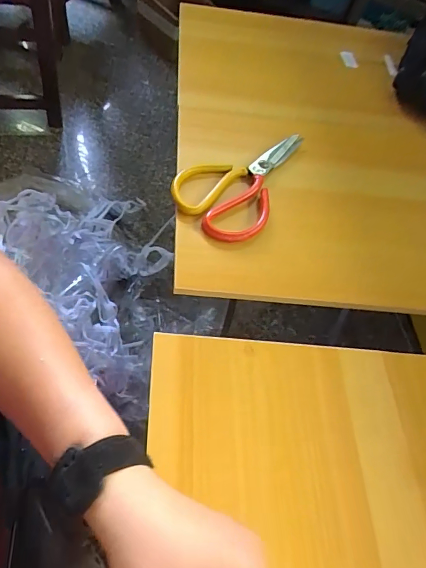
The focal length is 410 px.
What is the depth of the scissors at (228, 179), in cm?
50.3
